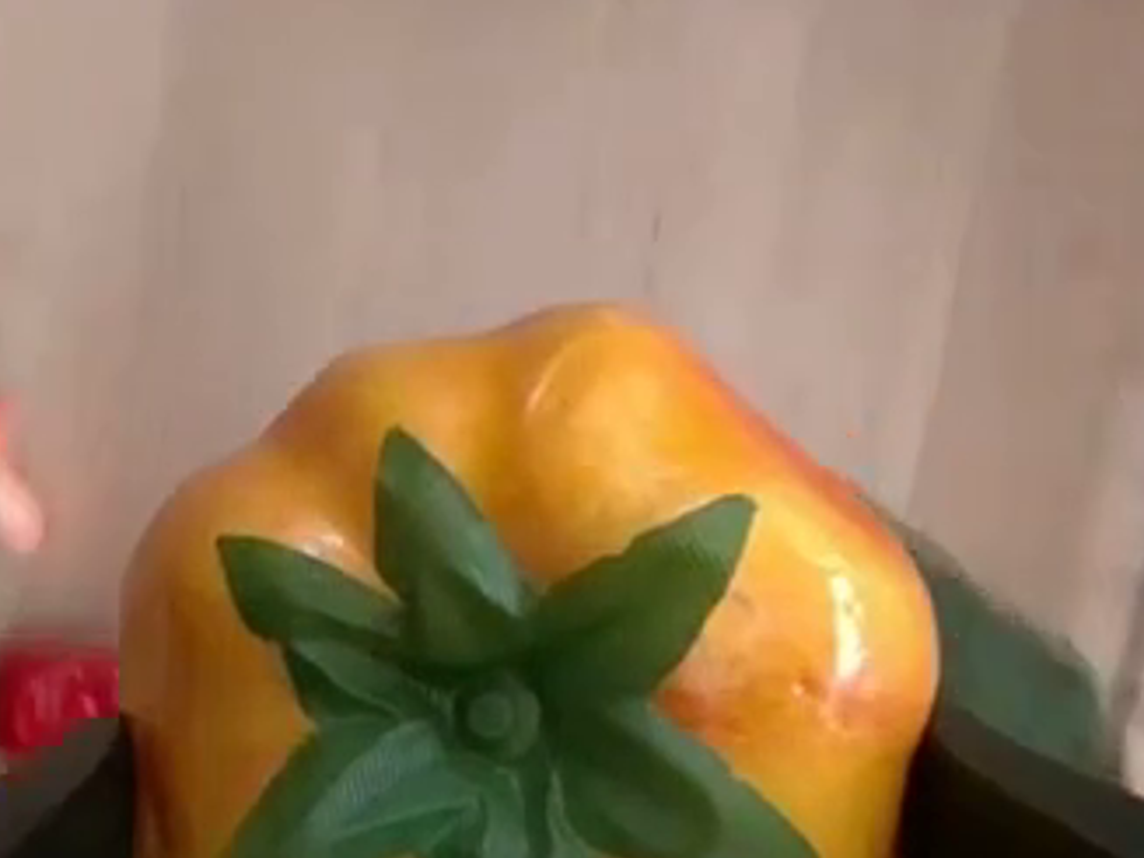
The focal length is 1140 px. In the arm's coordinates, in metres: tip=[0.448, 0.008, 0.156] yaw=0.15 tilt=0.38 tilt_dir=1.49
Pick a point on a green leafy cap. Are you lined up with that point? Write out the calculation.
Green leafy cap: pixel (523, 716)
Going straight down, the gripper lands at: (514, 786)
Error right in the image ~ -0.002 m
Error up in the image ~ 0.008 m
Image right, in the arm's axes = (cos(yaw), sin(yaw)) = (cos(0.15), sin(0.15)) = (0.989, 0.149)
Image up, in the arm's axes = (-sin(yaw), cos(yaw)) = (-0.149, 0.989)
Move = error right * image right + error up * image up = -0.002 * (0.989, 0.149) + 0.008 * (-0.149, 0.989) = (-0.003, 0.008) m
Target = tip + move = (0.448, 0.008) + (-0.003, 0.008) = (0.445, 0.016) m
Length of the move = sqrt((-0.003)**2 + 0.008**2) = 0.009 m
Lined up (within 0.02 m)? 0.009 < 0.02, so yes
